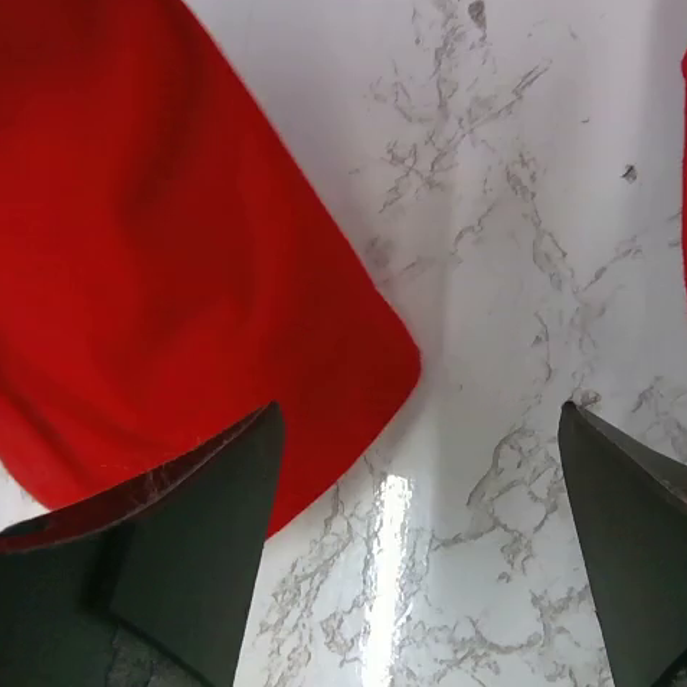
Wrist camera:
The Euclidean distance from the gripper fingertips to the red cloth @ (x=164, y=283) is 13.7 centimeters.
